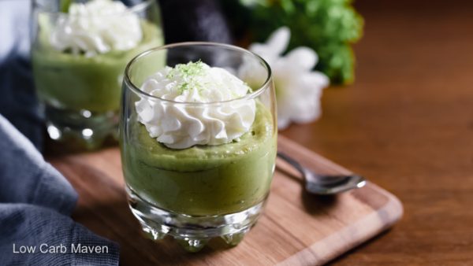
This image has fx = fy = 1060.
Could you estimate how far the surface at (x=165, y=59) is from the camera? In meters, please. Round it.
Approximately 0.58 m.
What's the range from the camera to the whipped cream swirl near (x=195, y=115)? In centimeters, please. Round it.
Looks like 52 cm.
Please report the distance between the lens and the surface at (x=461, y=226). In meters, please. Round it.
Approximately 0.59 m.
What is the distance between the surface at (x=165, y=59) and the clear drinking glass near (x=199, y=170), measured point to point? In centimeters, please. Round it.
It comes to 9 cm.
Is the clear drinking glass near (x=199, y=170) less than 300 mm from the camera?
No
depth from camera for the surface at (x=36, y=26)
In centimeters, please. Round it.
Depth: 64 cm.
